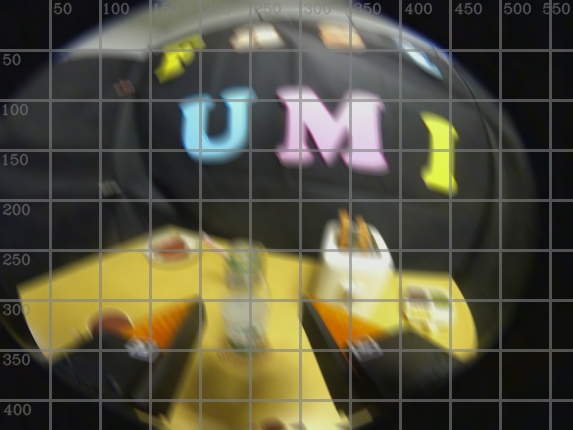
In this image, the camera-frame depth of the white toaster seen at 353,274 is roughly 0.26 m.
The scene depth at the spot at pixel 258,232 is 0.67 m.
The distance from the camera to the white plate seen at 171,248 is 0.53 m.
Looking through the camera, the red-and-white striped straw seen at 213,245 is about 0.36 m away.
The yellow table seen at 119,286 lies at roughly 0.31 m from the camera.
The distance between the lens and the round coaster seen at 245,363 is 0.20 m.
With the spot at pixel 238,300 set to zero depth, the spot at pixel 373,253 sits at 0.14 m.
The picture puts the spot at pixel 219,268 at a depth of 0.48 m.
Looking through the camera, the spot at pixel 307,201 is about 0.60 m away.
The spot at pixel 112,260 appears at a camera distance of 0.43 m.
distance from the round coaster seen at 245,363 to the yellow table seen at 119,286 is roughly 0.37 m
